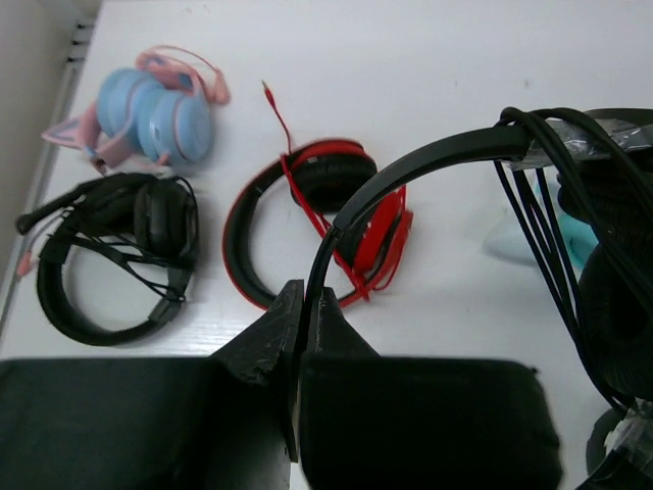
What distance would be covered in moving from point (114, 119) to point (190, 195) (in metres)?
0.117

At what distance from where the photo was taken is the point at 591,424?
0.358 m

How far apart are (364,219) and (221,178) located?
0.673 feet

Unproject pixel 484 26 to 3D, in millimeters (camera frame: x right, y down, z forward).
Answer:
(196, -276, 492)

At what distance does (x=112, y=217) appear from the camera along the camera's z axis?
0.391 metres

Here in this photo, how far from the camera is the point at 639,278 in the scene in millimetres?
123

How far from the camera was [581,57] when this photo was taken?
467 millimetres

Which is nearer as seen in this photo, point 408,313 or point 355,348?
point 355,348

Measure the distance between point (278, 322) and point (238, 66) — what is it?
0.489 m

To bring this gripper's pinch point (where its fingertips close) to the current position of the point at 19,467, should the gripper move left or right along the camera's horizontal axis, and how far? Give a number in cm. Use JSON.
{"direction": "left", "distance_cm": 1.6}

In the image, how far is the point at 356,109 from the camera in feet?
1.562

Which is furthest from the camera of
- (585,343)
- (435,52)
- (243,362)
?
(435,52)

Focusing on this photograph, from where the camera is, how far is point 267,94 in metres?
0.490

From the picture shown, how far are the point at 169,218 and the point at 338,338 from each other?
336mm

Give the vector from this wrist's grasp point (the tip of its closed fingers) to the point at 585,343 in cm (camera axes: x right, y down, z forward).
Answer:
(10.8, 2.1, 0.7)

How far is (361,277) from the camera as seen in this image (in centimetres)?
36.9

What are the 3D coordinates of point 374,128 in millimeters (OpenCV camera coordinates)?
(56, -140, 466)

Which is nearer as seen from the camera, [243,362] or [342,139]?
[243,362]

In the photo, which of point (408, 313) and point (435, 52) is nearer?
point (408, 313)

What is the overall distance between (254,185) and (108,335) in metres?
0.208

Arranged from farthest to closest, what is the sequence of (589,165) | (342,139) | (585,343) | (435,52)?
(435,52)
(342,139)
(585,343)
(589,165)

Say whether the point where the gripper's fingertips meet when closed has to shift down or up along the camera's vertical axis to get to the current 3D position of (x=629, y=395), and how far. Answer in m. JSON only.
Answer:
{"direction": "down", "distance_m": 0.039}

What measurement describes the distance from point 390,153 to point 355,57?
0.464ft

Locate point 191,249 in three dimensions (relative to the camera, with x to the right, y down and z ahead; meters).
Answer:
(-0.135, 0.001, 0.401)

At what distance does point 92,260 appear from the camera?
44.9cm

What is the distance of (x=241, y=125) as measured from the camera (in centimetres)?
48.5

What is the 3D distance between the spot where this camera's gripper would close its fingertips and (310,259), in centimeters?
27.8
